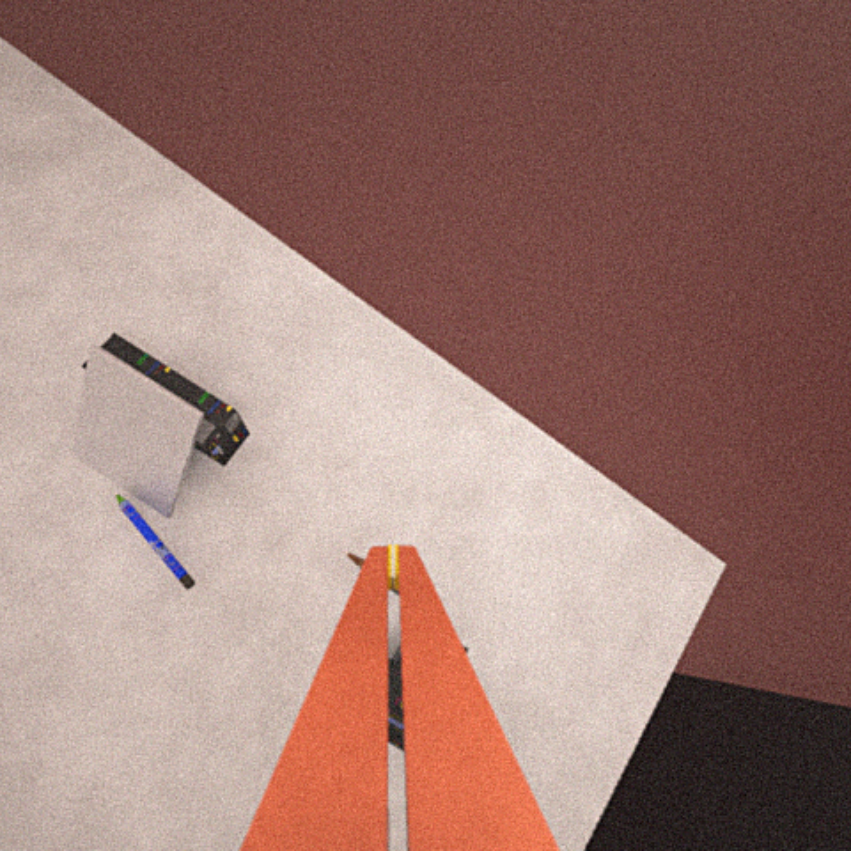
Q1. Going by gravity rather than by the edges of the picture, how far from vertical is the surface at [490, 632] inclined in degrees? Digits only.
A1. 90

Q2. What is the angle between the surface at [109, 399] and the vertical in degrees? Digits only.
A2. 43

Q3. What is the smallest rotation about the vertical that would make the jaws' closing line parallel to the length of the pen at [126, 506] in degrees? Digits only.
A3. 48

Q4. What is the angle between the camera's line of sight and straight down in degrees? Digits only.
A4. 21

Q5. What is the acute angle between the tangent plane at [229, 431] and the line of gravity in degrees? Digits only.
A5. 1

